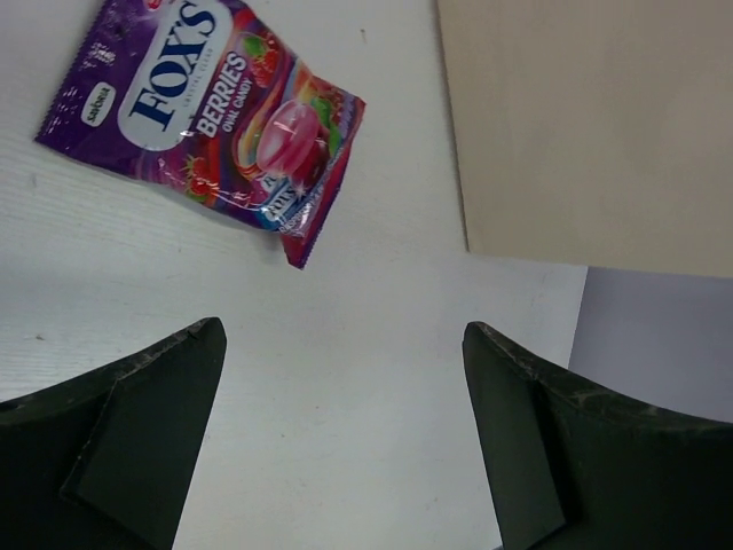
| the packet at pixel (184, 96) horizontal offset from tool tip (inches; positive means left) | 3.6 |
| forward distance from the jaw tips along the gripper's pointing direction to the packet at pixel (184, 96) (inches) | 6.0 |
